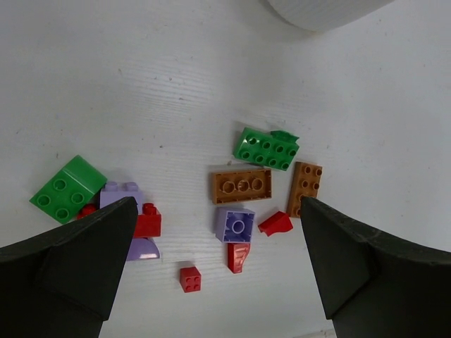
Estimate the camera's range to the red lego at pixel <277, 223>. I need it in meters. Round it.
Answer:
0.30 m
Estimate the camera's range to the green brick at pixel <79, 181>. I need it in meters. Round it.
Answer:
0.21 m
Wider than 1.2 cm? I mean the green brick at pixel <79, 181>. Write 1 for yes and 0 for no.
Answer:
1
